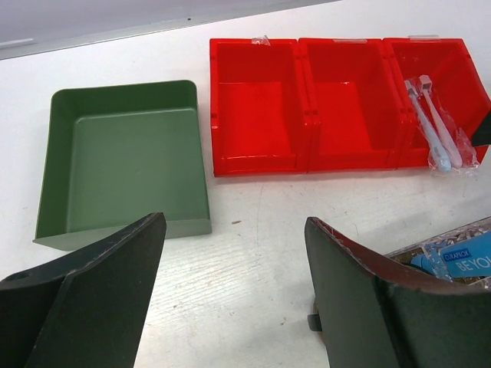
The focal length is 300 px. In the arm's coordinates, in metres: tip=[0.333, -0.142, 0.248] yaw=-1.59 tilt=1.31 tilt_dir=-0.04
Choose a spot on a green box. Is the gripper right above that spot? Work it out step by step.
Green box: at (125, 156)
Where the gripper would land: (228, 281)
Gap right in the picture ≈ -0.146 m
Gap up in the picture ≈ 0.160 m
Picture right, in the arm's axes = (cos(yaw), sin(yaw)) = (cos(-1.59), sin(-1.59)) = (-0.019, -1.000)
Picture up, in the arm's axes = (-sin(yaw), cos(yaw)) = (1.000, -0.019)
Move = gap right · picture right + gap up · picture up = -0.146 · (-0.019, -1.000) + 0.160 · (1.000, -0.019) = (0.163, 0.143) m
New position = tip + move = (0.333, -0.142) + (0.163, 0.143) = (0.496, 0.001) m
Distance to move = √(0.163² + 0.143²) = 0.217 m
Lined up (within 0.02 m)? 0.217 ≥ 0.02, so no
